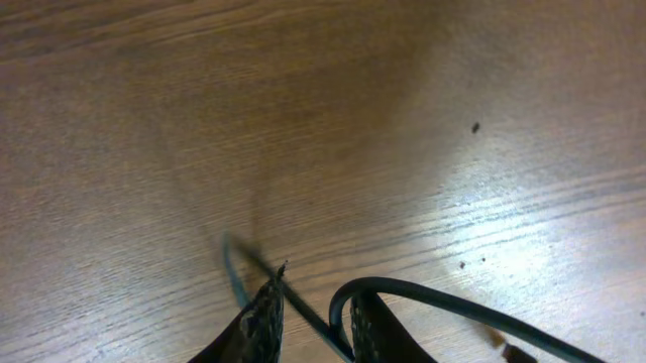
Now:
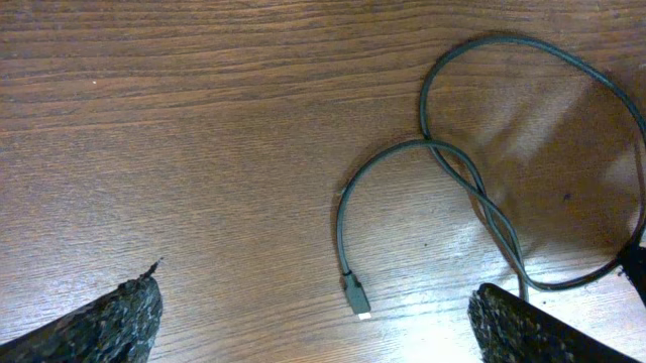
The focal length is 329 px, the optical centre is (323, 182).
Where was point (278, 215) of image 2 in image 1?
[121, 185]
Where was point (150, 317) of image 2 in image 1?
on the gripper
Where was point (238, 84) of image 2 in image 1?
[26, 36]
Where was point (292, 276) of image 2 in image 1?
[160, 255]
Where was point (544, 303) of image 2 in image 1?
[485, 260]
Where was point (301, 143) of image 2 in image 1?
[123, 98]
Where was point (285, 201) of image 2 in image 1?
[125, 168]
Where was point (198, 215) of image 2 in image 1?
[28, 194]
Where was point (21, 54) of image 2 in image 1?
out of view
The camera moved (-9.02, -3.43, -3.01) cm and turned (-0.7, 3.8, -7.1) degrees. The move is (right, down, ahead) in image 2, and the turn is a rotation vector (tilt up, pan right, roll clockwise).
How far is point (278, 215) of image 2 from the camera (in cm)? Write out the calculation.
Same point in image 1: (121, 185)
Lens distortion: small
Corrected for the turn = (121, 185) rotated by (0.7, -3.8, 7.1) degrees = (91, 154)
Parallax in x = 91 - 278 = -187 px
Pixels from centre = 91 - 323 = -232 px
Depth = (focal length · move right - pixels from centre · move ahead) / parallax = (329 · (-9.02) - (-232) · (-3.01)) / (-187) = (-2967.58 - 698.32) / (-187) = -3665.9 / (-187) = 19.6 cm
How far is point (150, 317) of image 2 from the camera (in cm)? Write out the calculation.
Same point in image 1: it moves with the camera, so can't triangulate
Depth ≈ 8.9 cm
